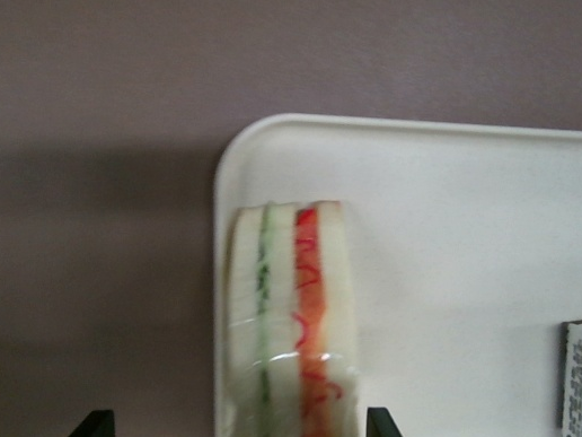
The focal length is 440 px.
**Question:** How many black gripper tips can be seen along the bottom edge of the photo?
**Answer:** Two black gripper tips are visible.

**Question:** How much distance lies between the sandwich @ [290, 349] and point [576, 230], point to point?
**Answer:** Roughly 16.4 cm.

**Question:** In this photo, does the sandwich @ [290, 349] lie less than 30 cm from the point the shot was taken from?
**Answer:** Yes

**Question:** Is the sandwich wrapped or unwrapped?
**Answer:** Wrapped in clear plastic

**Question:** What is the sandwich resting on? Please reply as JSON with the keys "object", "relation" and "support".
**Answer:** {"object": "sandwich", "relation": "on", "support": "cream tray"}

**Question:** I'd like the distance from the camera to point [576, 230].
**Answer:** That's 22.0 cm.

